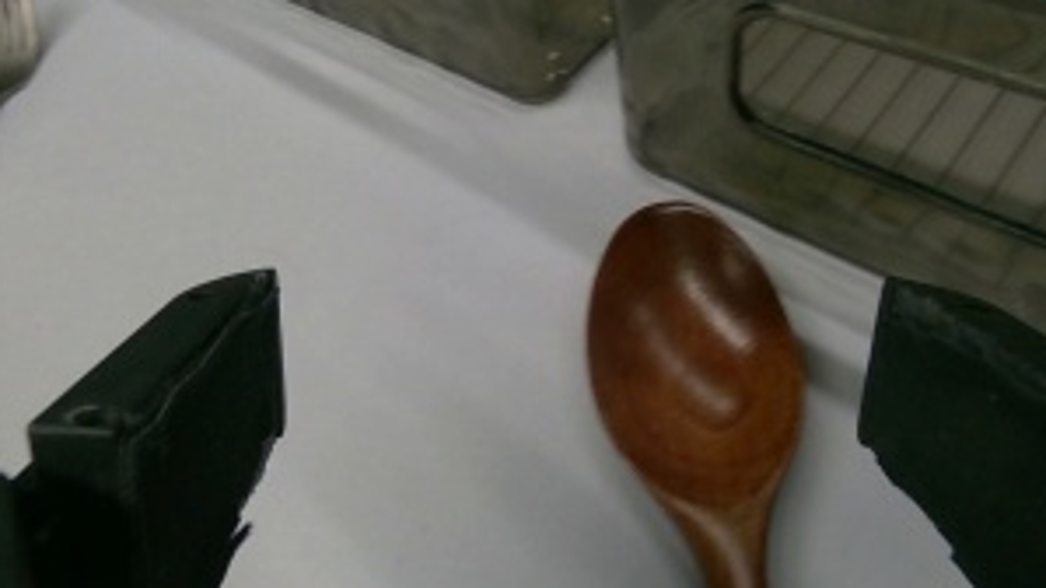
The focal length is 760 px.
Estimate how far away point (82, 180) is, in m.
0.247
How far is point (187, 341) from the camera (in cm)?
7.4
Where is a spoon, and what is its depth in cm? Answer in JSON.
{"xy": [694, 355], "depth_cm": 14.7}
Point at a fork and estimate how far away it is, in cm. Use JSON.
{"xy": [8, 19], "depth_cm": 30.8}
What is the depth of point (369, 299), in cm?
19.2
